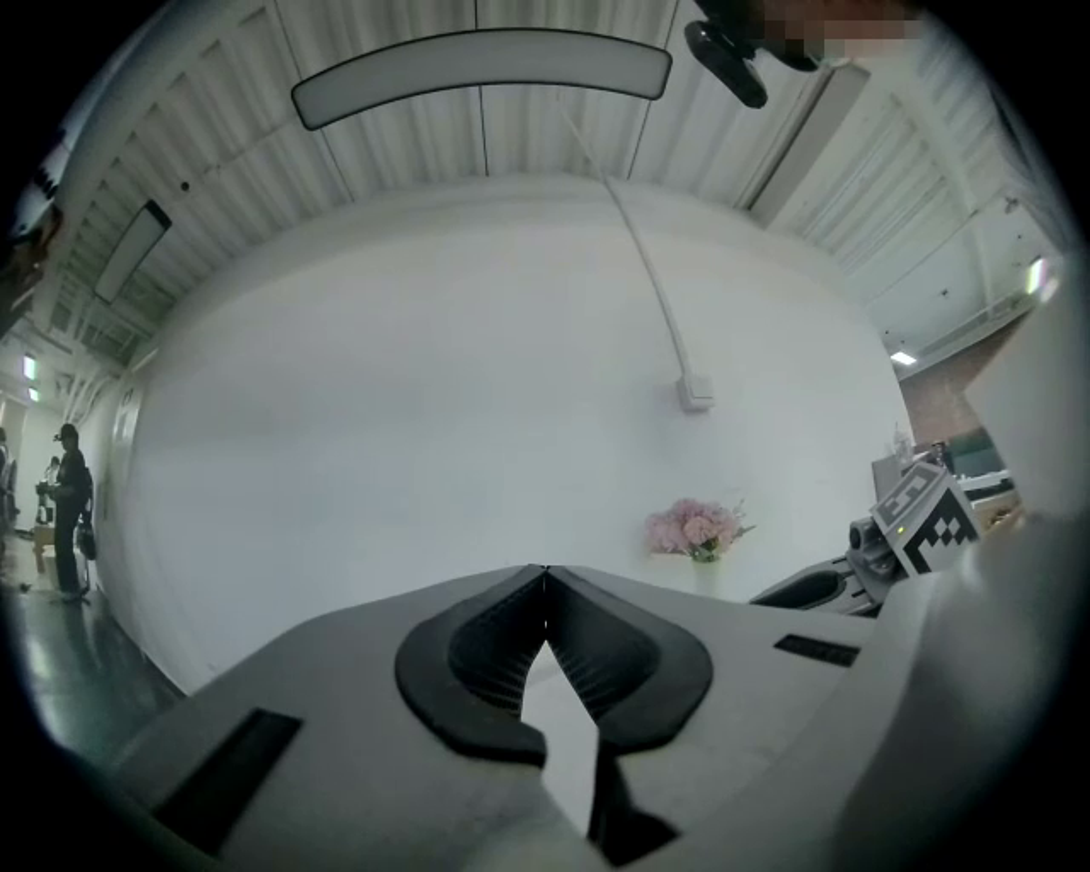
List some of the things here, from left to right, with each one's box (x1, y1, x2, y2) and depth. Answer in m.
- pink flower bouquet: [645, 499, 753, 562], 0.368 m
- white wall outlet box: [676, 375, 715, 412], 0.615 m

